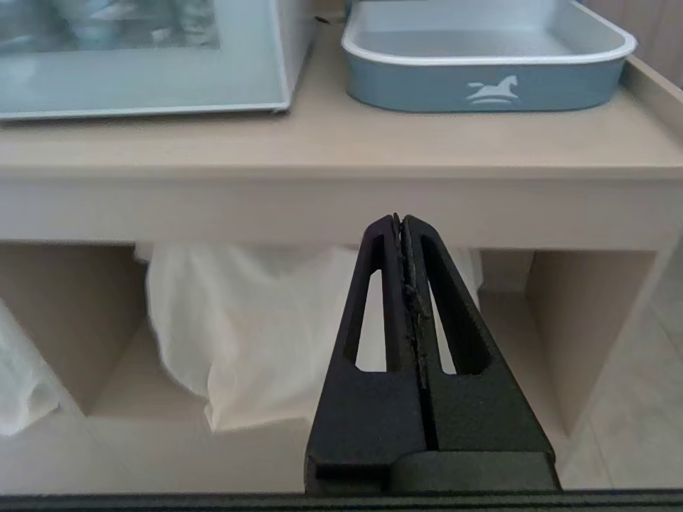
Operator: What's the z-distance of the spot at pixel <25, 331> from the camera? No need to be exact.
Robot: I'd estimate 68 cm.
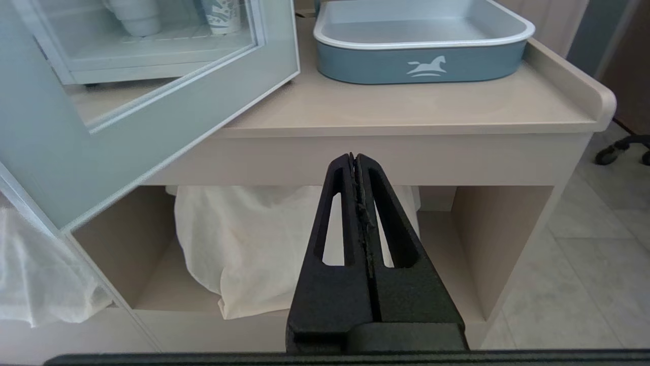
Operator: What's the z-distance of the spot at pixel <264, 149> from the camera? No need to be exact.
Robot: I'd estimate 44 cm.
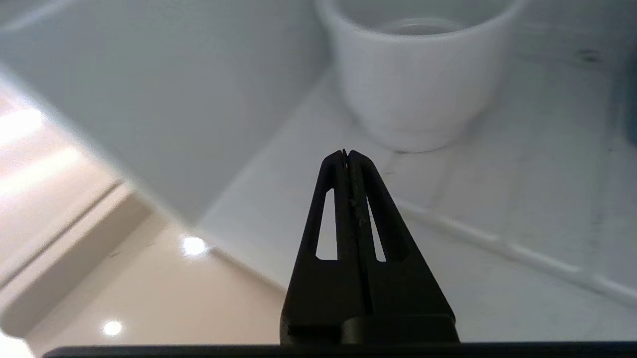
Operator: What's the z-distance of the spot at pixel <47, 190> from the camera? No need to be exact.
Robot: I'd estimate 32 cm.
